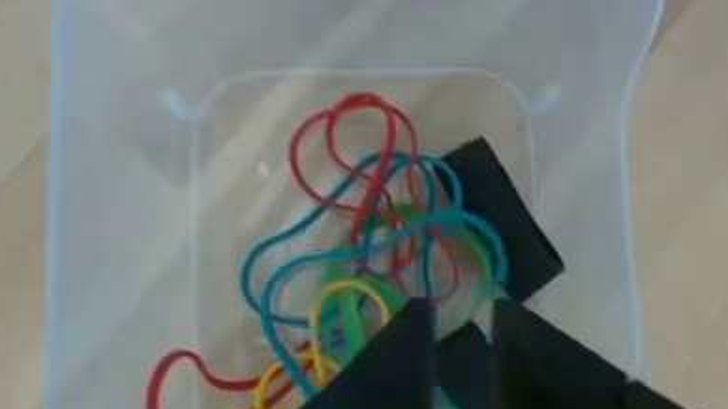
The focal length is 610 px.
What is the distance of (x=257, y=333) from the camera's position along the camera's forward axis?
0.665ft

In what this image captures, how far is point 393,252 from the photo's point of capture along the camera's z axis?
0.20 m

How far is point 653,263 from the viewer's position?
0.21 meters

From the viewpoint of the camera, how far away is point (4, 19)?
0.22m

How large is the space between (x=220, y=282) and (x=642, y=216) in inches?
5.89

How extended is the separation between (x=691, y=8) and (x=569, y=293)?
119 millimetres

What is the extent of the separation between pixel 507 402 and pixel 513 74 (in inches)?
6.08

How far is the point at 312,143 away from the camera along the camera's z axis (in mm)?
213

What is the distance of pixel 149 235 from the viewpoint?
20.6 cm

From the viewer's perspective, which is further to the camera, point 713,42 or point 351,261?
point 713,42

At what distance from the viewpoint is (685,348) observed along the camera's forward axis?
0.21 meters

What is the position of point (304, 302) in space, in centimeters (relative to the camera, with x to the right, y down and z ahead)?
(-2.0, 3.3, 20.4)

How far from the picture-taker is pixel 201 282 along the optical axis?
0.671 ft

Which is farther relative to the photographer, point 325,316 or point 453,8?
point 453,8

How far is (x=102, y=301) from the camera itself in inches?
7.98

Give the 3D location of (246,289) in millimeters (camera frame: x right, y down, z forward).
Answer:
(-39, 28, 203)

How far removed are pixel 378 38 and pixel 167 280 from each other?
11.1 cm

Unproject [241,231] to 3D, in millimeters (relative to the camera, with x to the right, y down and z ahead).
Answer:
(-41, 9, 208)

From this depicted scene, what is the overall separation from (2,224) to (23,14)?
0.242ft

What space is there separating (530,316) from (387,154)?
120 mm
